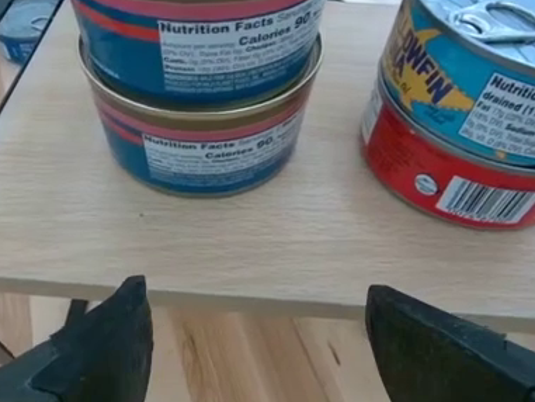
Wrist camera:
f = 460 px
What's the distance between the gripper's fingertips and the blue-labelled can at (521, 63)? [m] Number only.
0.092
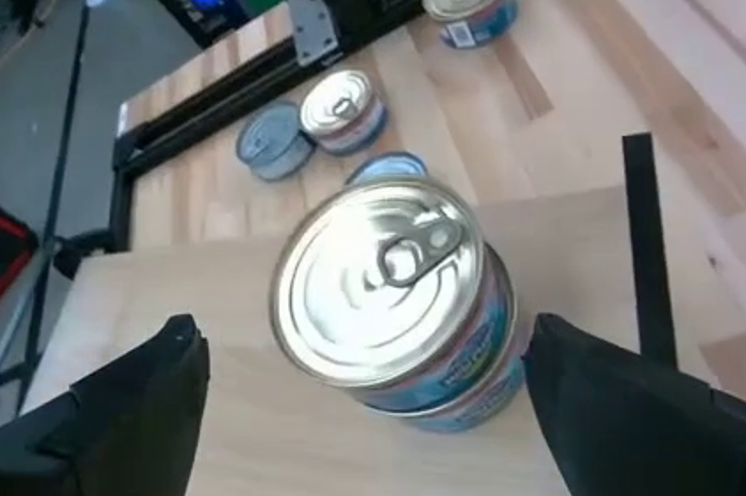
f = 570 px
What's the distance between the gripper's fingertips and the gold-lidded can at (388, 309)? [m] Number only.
0.094
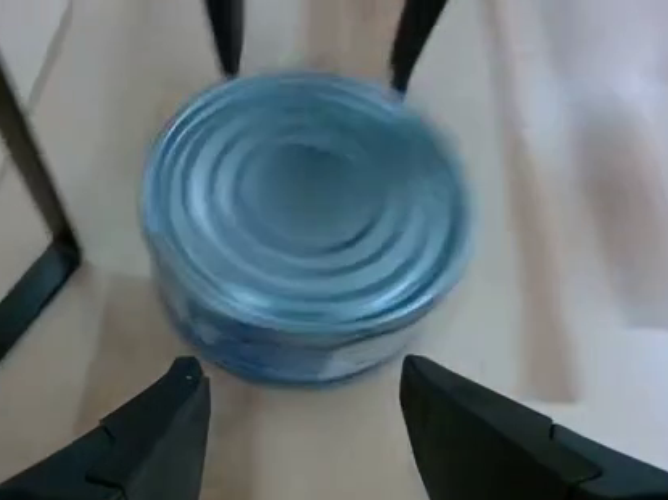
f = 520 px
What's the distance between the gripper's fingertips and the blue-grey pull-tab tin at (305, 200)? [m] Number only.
0.043
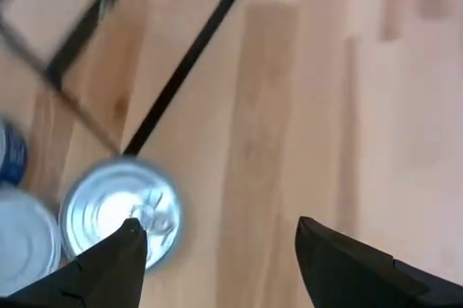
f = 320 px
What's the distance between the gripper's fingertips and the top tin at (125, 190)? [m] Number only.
0.130
